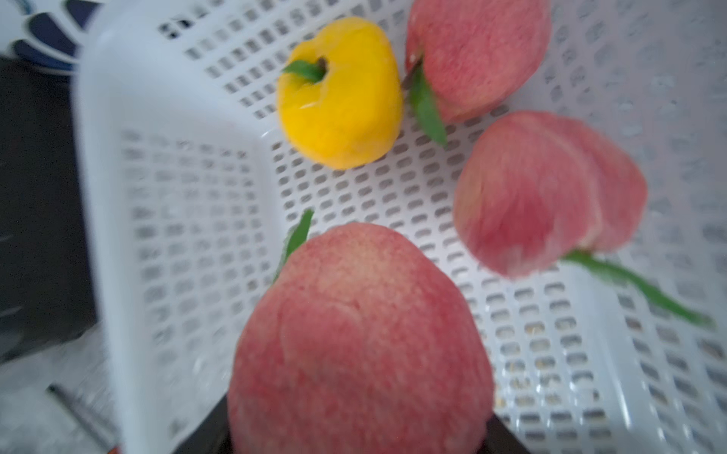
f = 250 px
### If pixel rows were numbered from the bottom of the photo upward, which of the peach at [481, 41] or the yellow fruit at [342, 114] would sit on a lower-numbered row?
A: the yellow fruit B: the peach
A

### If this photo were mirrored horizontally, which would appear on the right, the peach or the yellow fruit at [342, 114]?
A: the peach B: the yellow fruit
B

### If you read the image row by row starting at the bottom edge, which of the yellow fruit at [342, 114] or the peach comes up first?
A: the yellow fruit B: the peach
A

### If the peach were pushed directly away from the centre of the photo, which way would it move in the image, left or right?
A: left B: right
B

